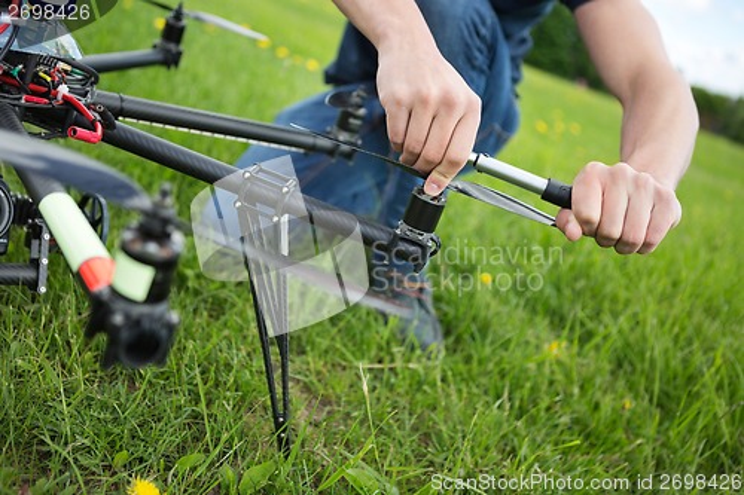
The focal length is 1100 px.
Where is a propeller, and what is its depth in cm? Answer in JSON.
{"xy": [456, 186], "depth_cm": 125.9}
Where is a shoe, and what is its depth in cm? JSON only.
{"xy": [412, 301], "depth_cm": 179.1}
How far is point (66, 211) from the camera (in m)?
1.004
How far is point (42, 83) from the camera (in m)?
1.284
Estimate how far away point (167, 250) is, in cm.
92.2
